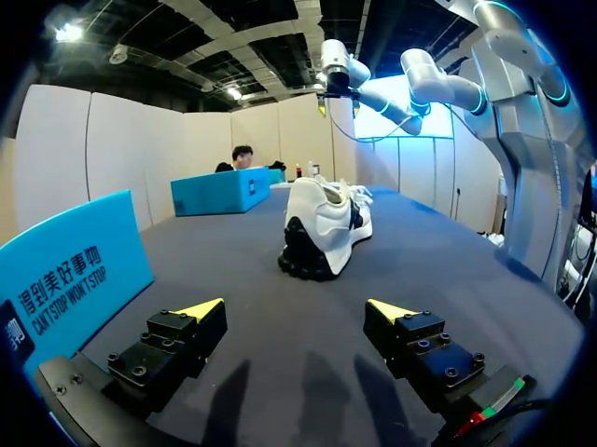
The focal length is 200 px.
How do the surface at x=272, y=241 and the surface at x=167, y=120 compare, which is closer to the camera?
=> Pretty sure it's the surface at x=272, y=241.
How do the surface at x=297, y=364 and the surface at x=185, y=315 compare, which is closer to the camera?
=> Pretty sure it's the surface at x=185, y=315.
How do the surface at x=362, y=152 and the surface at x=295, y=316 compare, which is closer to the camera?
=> Pretty sure it's the surface at x=295, y=316.
